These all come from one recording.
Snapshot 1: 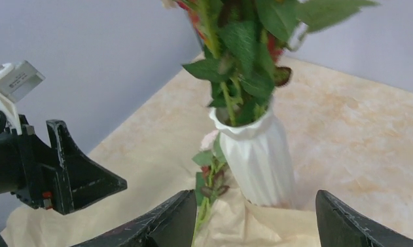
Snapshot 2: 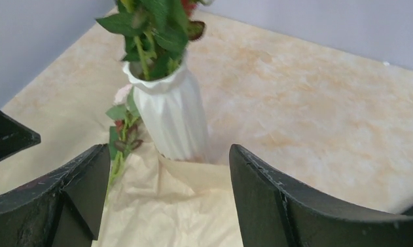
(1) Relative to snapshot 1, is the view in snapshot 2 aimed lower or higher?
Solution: Lower.
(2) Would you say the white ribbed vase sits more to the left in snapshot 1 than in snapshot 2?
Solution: No.
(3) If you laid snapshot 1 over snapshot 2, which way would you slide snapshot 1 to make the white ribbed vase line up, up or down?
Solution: Up.
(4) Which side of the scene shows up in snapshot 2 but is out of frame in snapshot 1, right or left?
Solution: Right.
